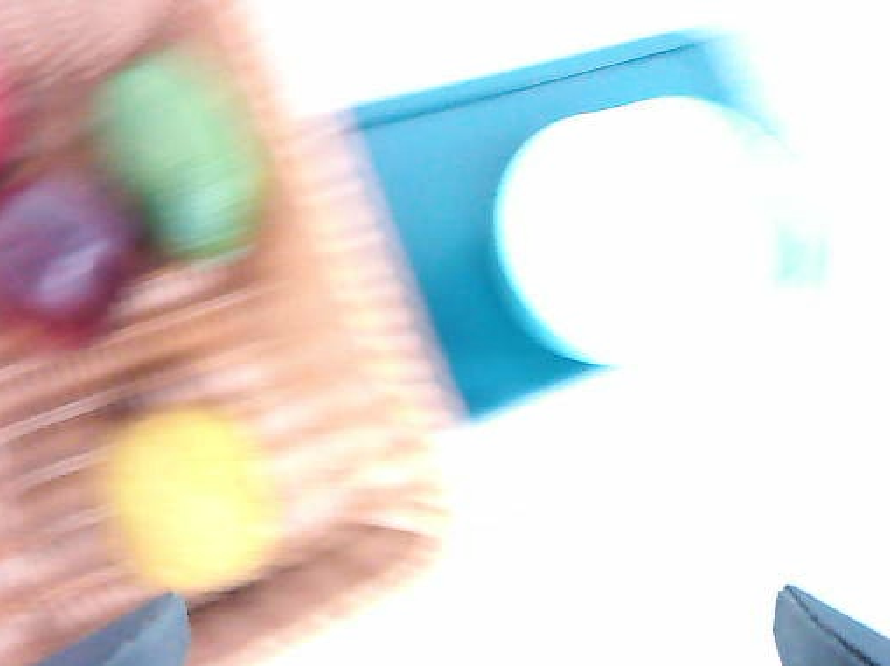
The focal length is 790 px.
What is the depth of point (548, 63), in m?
0.412
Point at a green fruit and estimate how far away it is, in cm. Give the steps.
Position in the image: (177, 140)
Edge pixels: (128, 190), (248, 120)
Span in pixels = √((248 - 128)² + (190 - 120)²) = 139 px
Actual span ≈ 5.1 cm
Depth = focal length · actual span / span in pixels = 790 · 5.1 / 139 = 29.0 cm
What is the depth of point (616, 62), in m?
0.425
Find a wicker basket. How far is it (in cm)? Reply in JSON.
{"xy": [298, 336], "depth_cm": 34.2}
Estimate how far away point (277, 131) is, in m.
0.306
